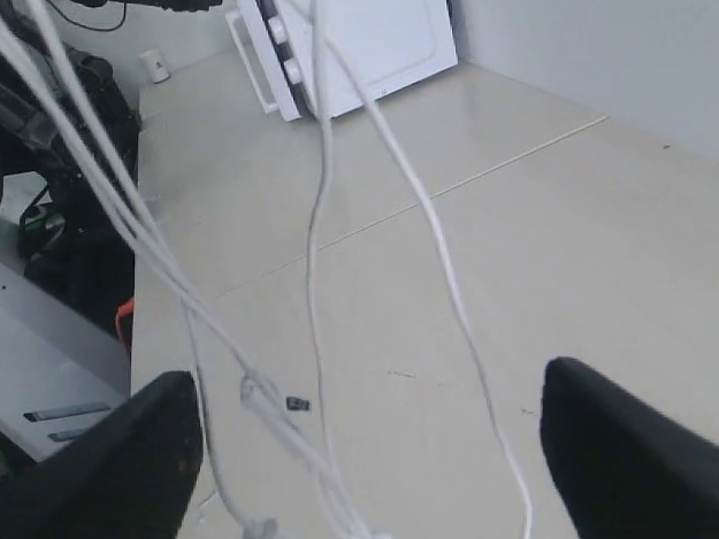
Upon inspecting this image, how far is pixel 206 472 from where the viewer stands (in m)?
0.519

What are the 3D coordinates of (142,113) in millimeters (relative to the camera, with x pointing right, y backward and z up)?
(-611, -1589, 440)

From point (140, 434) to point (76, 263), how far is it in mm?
1162

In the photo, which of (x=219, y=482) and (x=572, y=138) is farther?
(x=572, y=138)

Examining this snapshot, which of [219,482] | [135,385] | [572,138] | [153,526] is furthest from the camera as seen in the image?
[572,138]

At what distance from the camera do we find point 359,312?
24.73 inches

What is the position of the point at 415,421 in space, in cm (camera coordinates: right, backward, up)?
(4.8, -49.4, -13.0)

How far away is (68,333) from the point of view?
123.7 cm

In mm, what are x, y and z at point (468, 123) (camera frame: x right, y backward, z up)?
(176, -908, 236)

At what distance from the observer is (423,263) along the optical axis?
0.660 meters

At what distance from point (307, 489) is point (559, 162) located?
51.4cm

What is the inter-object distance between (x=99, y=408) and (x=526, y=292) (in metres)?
1.072

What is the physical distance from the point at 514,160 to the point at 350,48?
0.416 meters

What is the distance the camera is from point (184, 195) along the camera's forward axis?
1.035m

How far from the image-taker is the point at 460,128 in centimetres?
90.2

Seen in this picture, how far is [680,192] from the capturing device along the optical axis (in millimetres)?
620

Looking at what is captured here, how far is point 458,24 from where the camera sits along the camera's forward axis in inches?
42.55

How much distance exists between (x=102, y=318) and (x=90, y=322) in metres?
0.035

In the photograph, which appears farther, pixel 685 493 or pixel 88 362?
pixel 88 362

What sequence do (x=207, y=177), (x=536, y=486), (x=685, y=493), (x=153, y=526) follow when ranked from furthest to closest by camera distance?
(x=207, y=177), (x=536, y=486), (x=153, y=526), (x=685, y=493)

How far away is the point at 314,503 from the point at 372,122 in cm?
73.2

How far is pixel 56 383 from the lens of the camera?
4.046 ft

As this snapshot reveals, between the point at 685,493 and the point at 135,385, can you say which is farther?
the point at 135,385
